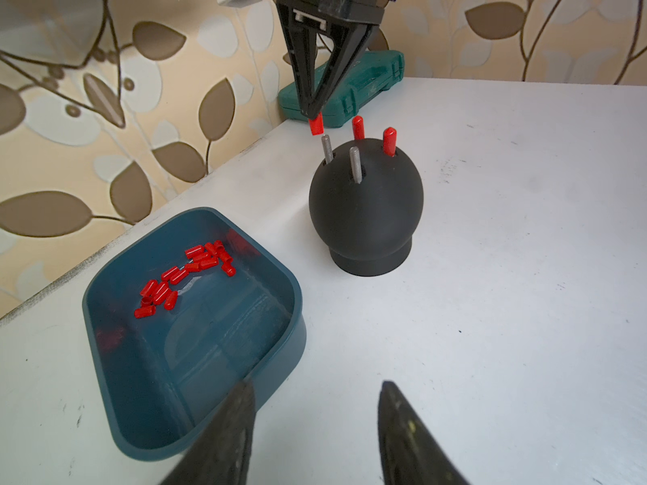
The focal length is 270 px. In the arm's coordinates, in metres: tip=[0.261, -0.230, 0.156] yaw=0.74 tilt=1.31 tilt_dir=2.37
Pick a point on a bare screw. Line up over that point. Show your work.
Bare screw: pixel (353, 150)
Spot straight below the gripper: (362, 476)
Offset right in the image ≈ 0.032 m (measured in the arm's xy plane; from this camera angle, the point appears left of the landing spot)
Offset up in the image ≈ 0.176 m
Image right, in the arm's axes = (cos(yaw), sin(yaw)) = (cos(0.74), sin(0.74)) = (0.738, 0.674)
Image up, in the arm's axes = (-sin(yaw), cos(yaw)) = (-0.674, 0.738)
Move = offset right * image right + offset up * image up = 0.032 * (0.738, 0.674) + 0.176 * (-0.674, 0.738) = (-0.095, 0.151) m
Goal = tip + move = (0.261, -0.230) + (-0.095, 0.151) = (0.166, -0.079) m
Distance to move = sqrt((-0.095)^2 + 0.151^2) = 0.178 m
Lined up to begin with (within 0.02 m)? 0.178 >= 0.02, so no
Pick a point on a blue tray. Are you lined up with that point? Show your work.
Blue tray: pixel (172, 359)
Spot straight below the gripper: (362, 476)
Offset right in the image ≈ -0.190 m
Offset up in the image ≈ 0.099 m
Image right, in the arm's axes = (cos(yaw), sin(yaw)) = (cos(0.74), sin(0.74)) = (0.738, 0.674)
Image up, in the arm's axes = (-sin(yaw), cos(yaw)) = (-0.674, 0.738)
Move = offset right * image right + offset up * image up = -0.190 * (0.738, 0.674) + 0.099 * (-0.674, 0.738) = (-0.207, -0.055) m
Goal = tip + move = (0.261, -0.230) + (-0.207, -0.055) = (0.054, -0.285) m
Distance to move = sqrt((-0.207)^2 + (-0.055)^2) = 0.214 m
Lined up (within 0.02 m)? 0.214 >= 0.02, so no
